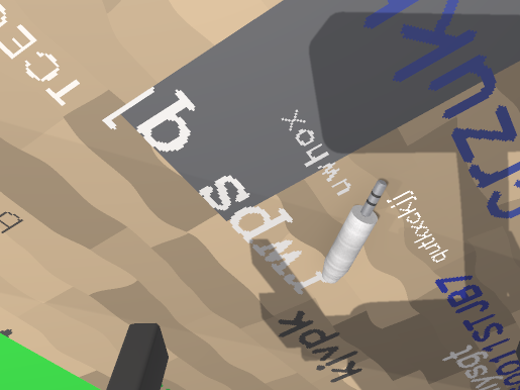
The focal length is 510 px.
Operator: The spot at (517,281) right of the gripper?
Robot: yes
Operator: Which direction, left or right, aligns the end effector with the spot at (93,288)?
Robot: left
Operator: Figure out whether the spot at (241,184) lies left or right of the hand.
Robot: left
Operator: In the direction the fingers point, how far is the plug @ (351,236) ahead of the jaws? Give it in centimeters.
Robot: ~5.9 centimeters
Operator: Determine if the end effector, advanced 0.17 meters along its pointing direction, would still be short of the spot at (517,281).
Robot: no
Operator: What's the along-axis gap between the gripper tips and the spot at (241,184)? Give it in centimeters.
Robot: ~6.5 centimeters
